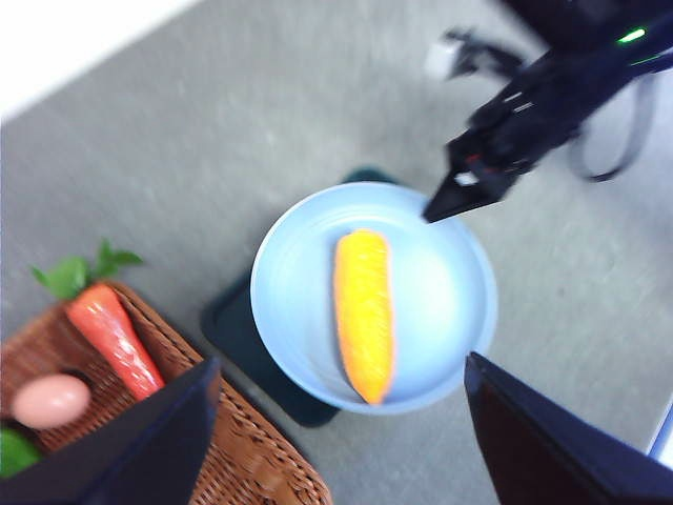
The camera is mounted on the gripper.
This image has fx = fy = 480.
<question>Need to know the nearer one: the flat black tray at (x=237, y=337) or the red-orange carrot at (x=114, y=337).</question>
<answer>red-orange carrot</answer>
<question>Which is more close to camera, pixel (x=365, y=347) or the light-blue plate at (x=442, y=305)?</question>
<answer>pixel (x=365, y=347)</answer>
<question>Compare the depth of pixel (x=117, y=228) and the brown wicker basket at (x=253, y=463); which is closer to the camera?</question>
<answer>brown wicker basket at (x=253, y=463)</answer>
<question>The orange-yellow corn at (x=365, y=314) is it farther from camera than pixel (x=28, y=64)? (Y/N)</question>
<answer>N.</answer>
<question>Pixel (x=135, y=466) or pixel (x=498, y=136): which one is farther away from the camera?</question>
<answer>pixel (x=498, y=136)</answer>
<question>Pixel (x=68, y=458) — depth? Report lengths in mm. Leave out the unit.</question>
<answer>78</answer>
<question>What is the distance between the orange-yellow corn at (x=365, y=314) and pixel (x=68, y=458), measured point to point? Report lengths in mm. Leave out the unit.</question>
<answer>323</answer>
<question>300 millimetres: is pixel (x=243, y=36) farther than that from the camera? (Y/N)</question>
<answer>Y.</answer>
